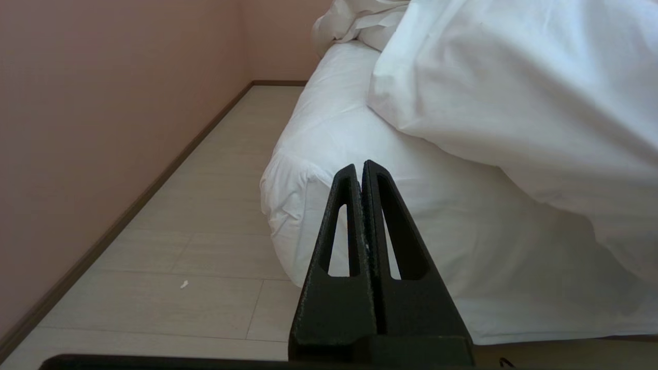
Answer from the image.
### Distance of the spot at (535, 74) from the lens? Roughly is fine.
The camera is 31 cm from the spot at (535, 74).

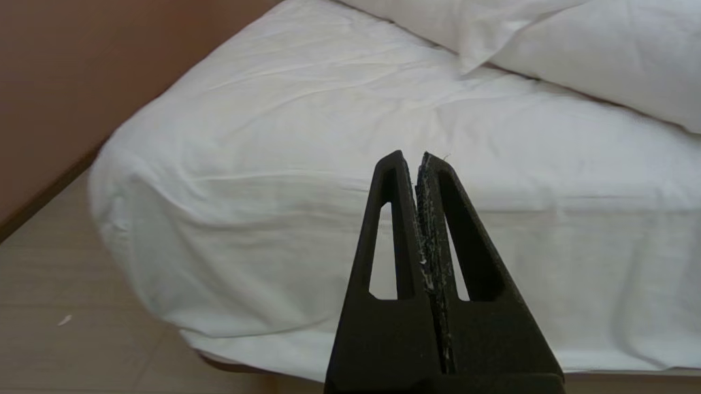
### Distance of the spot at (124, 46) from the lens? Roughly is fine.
The camera is 176 cm from the spot at (124, 46).

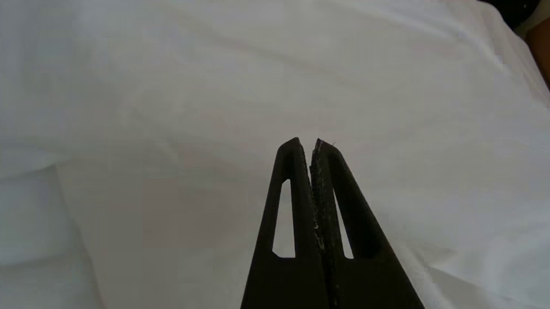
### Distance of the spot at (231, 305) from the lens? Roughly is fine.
The camera is 22 cm from the spot at (231, 305).

